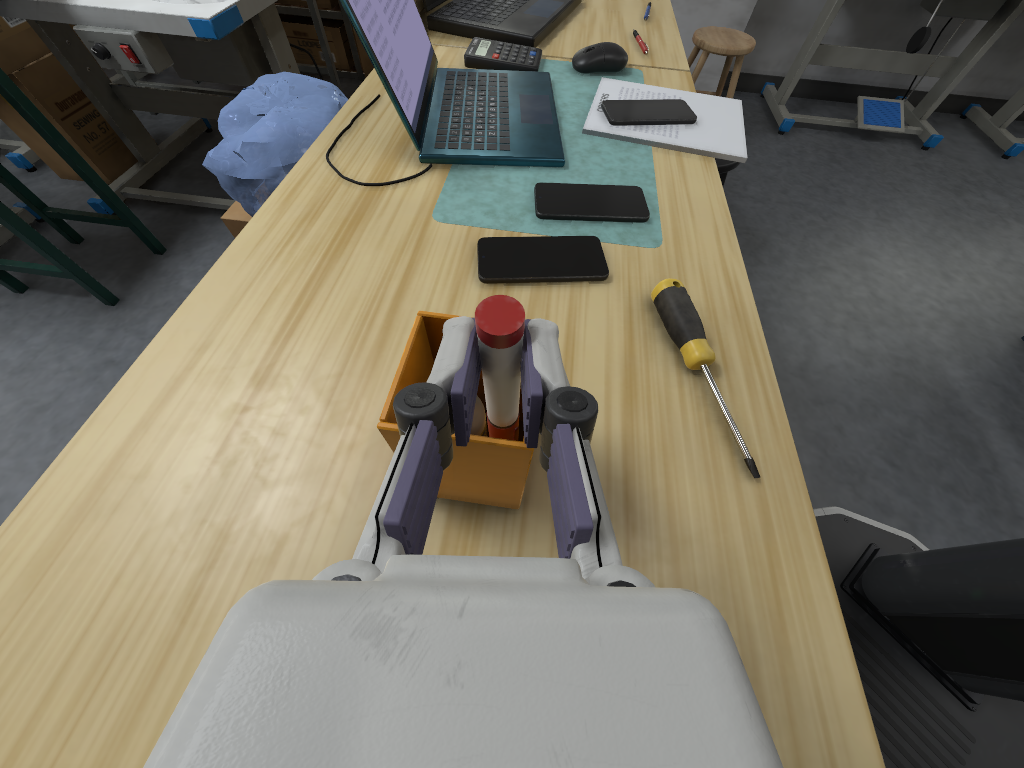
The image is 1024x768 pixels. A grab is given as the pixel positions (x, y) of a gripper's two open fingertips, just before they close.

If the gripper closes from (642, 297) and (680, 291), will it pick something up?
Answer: No

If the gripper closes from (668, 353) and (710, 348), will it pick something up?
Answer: Yes

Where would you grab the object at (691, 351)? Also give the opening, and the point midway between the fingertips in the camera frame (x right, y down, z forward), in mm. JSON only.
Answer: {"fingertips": [[656, 345], [711, 335]], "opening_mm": 63, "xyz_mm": [177, -45, 379]}

